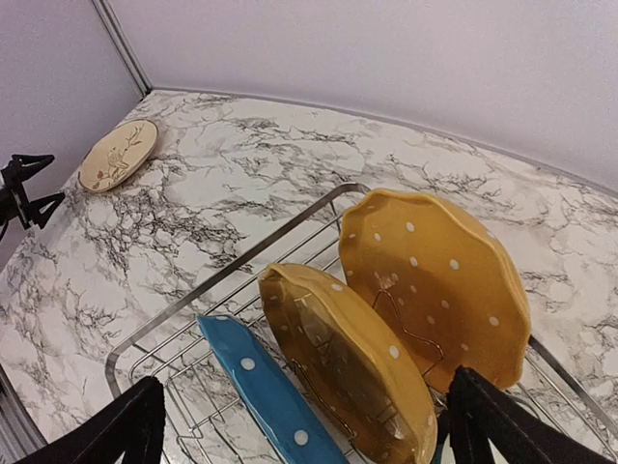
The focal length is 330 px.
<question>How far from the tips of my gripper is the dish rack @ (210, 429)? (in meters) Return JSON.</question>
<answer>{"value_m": 0.293}</answer>
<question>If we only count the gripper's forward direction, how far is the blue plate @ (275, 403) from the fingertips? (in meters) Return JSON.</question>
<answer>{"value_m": 0.034}</answer>
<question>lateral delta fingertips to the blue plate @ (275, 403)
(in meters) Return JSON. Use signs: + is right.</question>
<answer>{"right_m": -0.013}</answer>
